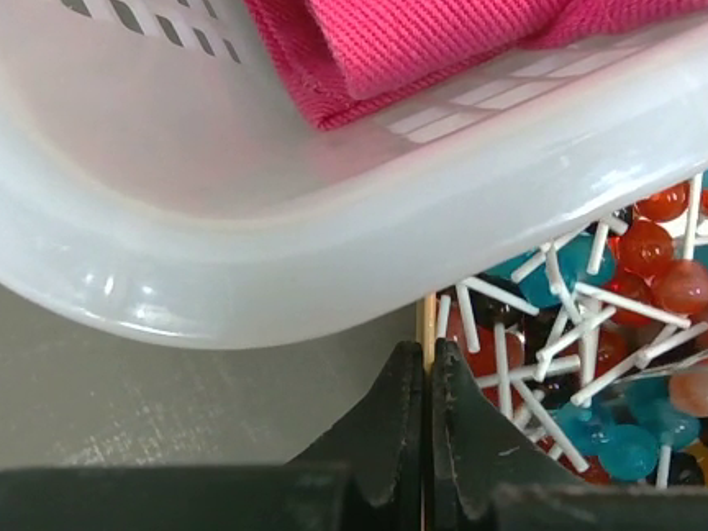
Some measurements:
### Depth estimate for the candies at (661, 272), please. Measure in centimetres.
15.6 centimetres.

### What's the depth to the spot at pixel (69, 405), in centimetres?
17.5 centimetres.

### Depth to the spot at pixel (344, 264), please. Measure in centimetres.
6.8 centimetres.

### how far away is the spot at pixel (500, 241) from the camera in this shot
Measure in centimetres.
6.9 centimetres.

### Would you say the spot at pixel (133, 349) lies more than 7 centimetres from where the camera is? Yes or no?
Yes.

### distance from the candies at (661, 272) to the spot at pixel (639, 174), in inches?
3.9 inches.

